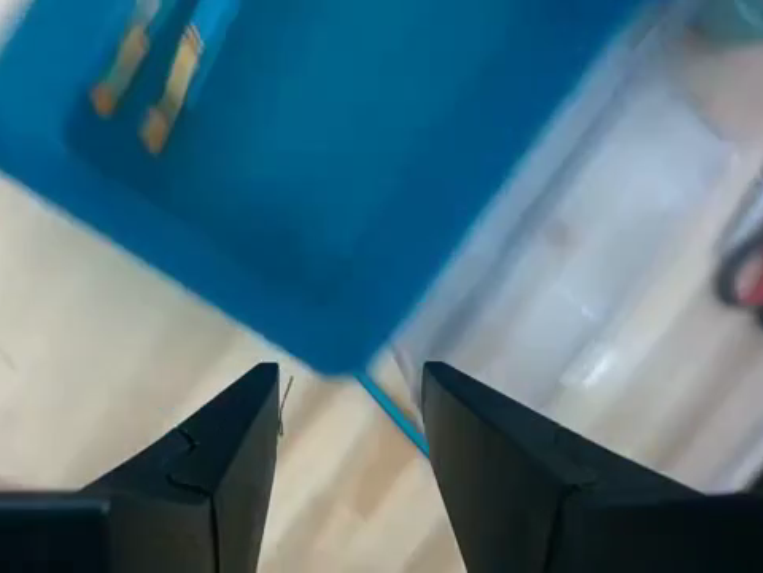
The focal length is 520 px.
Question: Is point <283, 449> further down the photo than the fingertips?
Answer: Yes.

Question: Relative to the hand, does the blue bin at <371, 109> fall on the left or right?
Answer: From what I can see, right.

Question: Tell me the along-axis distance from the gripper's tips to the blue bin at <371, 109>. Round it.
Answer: Looks like 7 inches.

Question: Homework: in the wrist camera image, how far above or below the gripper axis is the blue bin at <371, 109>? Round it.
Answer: Looks like 2 inches up.

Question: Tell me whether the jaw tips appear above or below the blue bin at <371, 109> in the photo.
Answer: In the photo, the jaw tips are below the blue bin at <371, 109>.

